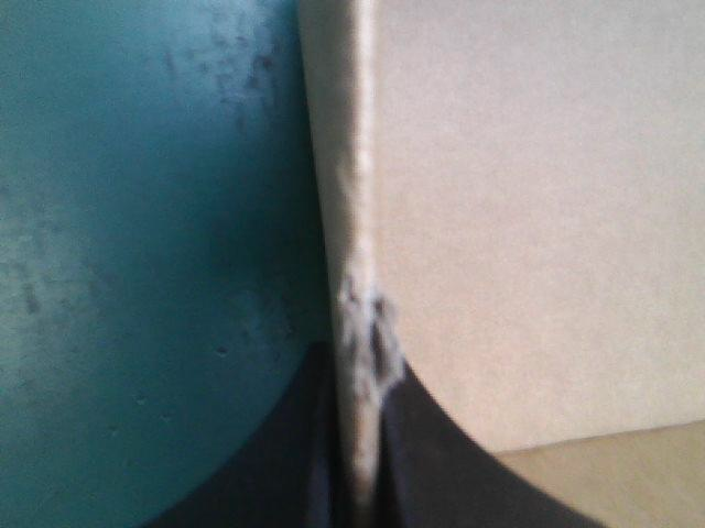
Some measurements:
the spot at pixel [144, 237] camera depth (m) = 0.16
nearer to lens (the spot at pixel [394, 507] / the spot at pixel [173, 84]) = spot at pixel [394, 507]
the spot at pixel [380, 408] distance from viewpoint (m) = 0.09
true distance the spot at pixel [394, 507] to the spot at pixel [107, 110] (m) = 0.13
